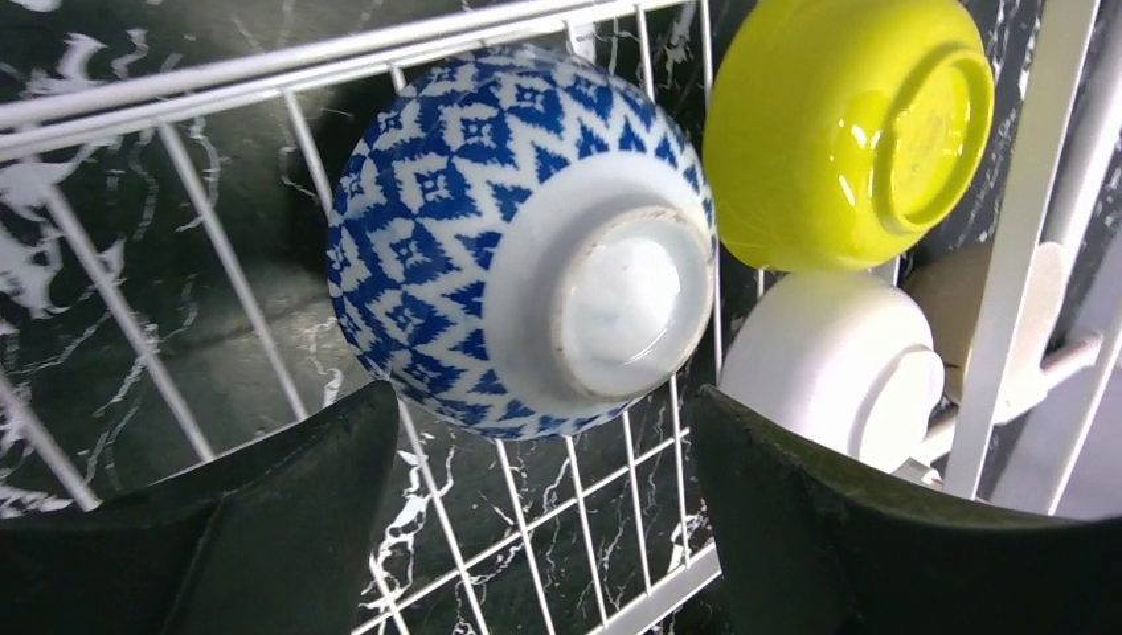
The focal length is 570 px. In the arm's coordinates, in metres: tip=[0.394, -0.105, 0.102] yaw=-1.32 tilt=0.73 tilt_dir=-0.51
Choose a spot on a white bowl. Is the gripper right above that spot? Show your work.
White bowl: pixel (831, 369)
Going straight down, the gripper lands at: (541, 390)
Offset right in the picture ≈ 0.130 m
Offset up in the picture ≈ -0.026 m (measured parallel to the ground, though from here the point appears above the landing spot)
Picture right, in the arm's axes = (cos(yaw), sin(yaw)) = (cos(-1.32), sin(-1.32)) = (0.248, -0.969)
Picture up, in the arm's axes = (-sin(yaw), cos(yaw)) = (0.969, 0.248)
Move = offset right × picture right + offset up × picture up = 0.130 × (0.248, -0.969) + (-0.026) × (0.969, 0.248) = (0.007, -0.132) m
Target = tip + move = (0.394, -0.105) + (0.007, -0.132) = (0.401, -0.237) m
Length of the move = √(0.007² + (-0.132)²) = 0.132 m
Lined up (within 0.02 m)? 0.132 ≥ 0.02, so no
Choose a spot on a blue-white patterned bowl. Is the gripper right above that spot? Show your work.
Blue-white patterned bowl: pixel (524, 237)
Going straight down, the gripper lands at: (541, 390)
Offset right in the picture ≈ -0.011 m
Offset up in the picture ≈ 0.044 m
Picture right, in the arm's axes = (cos(yaw), sin(yaw)) = (cos(-1.32), sin(-1.32)) = (0.248, -0.969)
Picture up, in the arm's axes = (-sin(yaw), cos(yaw)) = (0.969, 0.248)
Move = offset right × picture right + offset up × picture up = -0.011 × (0.248, -0.969) + 0.044 × (0.969, 0.248) = (0.040, 0.022) m
Target = tip + move = (0.394, -0.105) + (0.040, 0.022) = (0.434, -0.083) m
Length of the move = √(0.040² + 0.022²) = 0.046 m
Lined up (within 0.02 m)? 0.046 ≥ 0.02, so no
